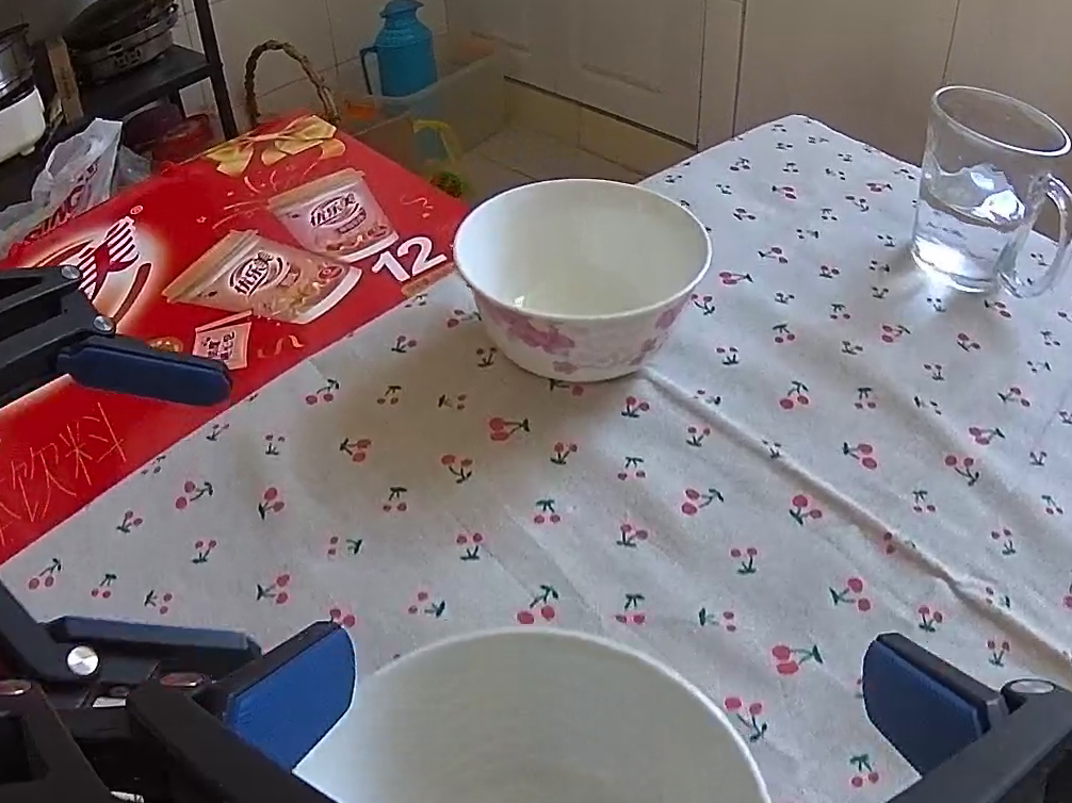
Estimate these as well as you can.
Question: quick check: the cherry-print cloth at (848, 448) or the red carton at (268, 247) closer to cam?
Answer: Comparing how far the cherry-print cloth at (848, 448) and the red carton at (268, 247) are from the camera, the nearer is the cherry-print cloth.

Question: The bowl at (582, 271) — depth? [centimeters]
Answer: Measured from the camera, the bowl at (582, 271) is 37.9 centimetres away.

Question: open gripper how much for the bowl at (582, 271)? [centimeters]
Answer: The bowl at (582, 271) has a width of 10.2 centimetres.

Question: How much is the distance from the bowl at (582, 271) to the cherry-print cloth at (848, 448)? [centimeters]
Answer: The distance of the bowl at (582, 271) from the cherry-print cloth at (848, 448) is about 15.2 centimetres.

